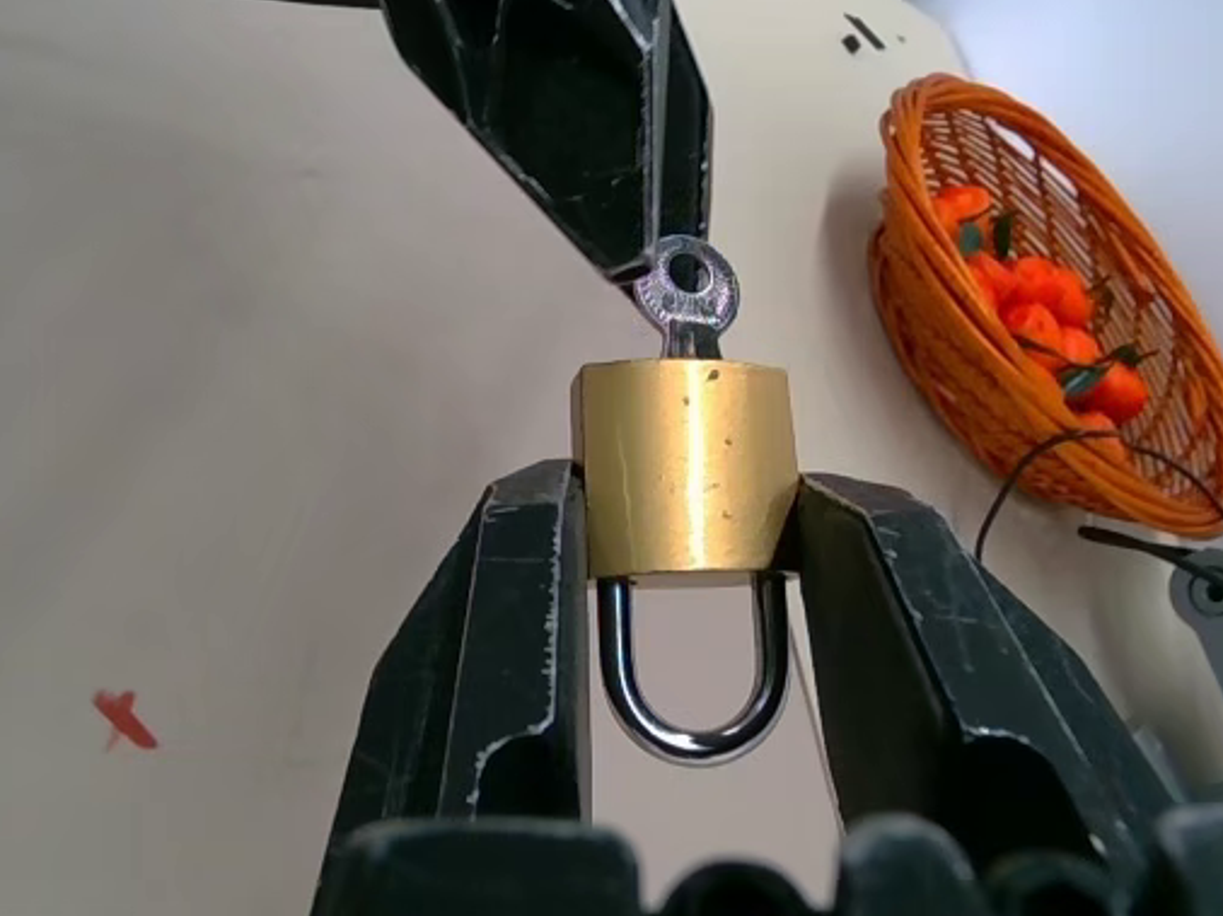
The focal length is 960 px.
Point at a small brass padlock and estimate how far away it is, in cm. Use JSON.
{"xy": [682, 436], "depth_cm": 9.6}
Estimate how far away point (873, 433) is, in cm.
43.3
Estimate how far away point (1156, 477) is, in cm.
48.3
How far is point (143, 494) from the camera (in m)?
0.220
